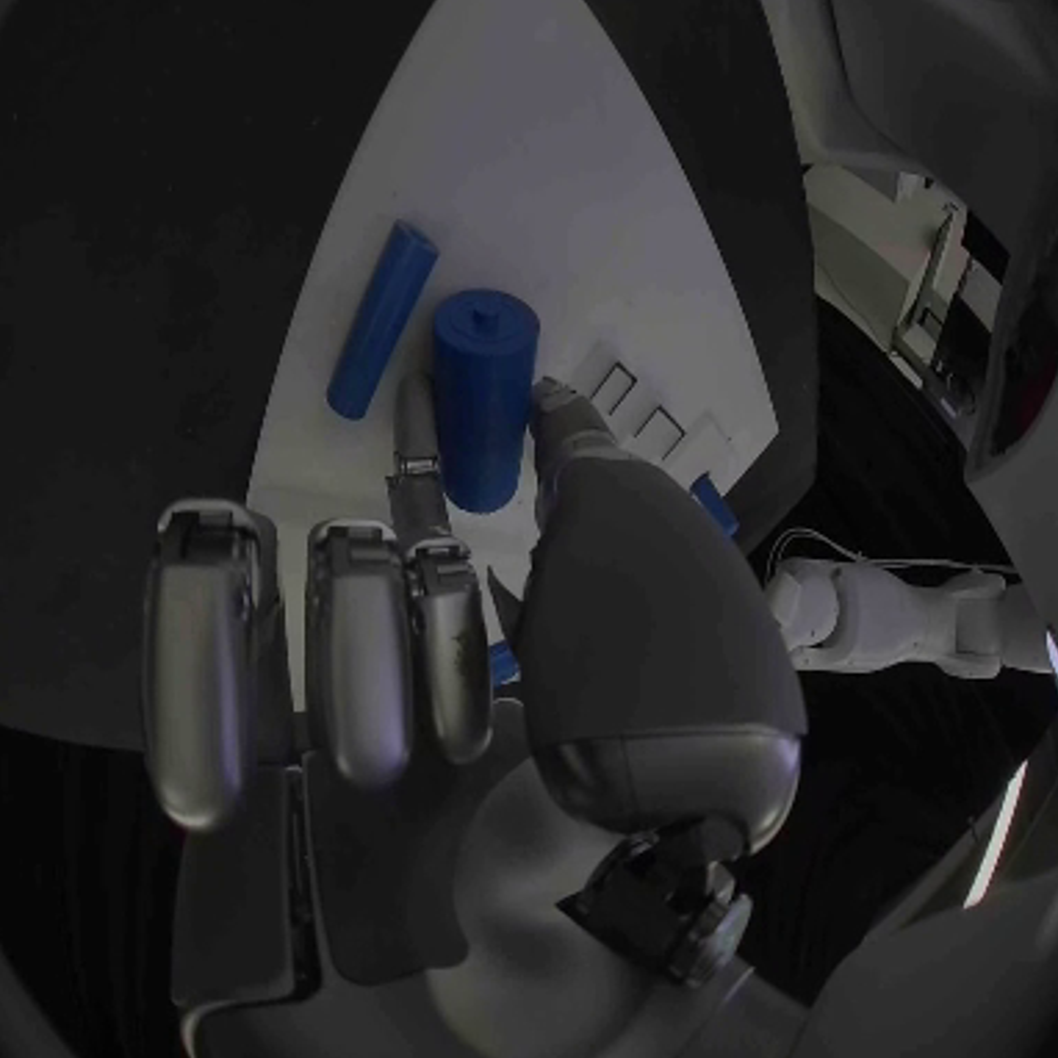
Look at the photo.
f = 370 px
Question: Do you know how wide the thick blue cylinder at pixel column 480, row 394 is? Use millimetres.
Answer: 31 millimetres

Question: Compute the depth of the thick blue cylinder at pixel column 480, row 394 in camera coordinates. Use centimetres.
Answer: 10.9 centimetres

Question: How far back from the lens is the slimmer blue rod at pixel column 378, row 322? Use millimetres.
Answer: 101 millimetres

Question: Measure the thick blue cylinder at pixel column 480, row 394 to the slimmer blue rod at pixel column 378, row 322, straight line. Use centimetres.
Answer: 3.5 centimetres

